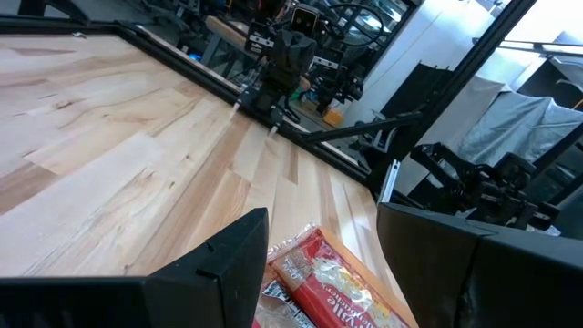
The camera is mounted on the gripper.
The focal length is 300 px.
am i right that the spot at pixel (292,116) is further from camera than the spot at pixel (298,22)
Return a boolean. True
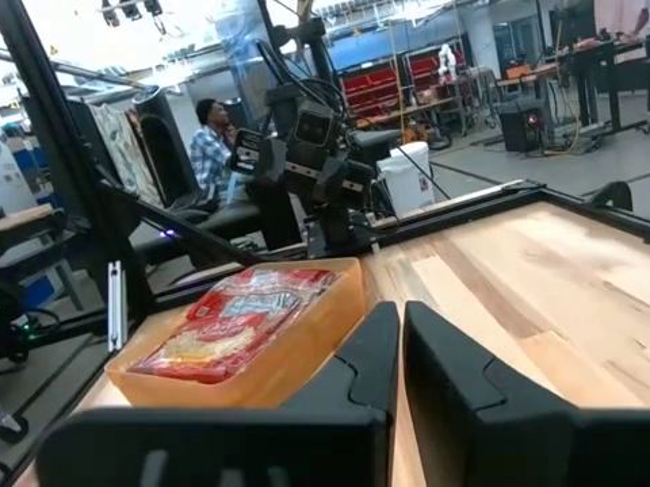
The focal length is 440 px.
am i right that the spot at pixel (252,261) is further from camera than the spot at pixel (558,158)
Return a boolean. False
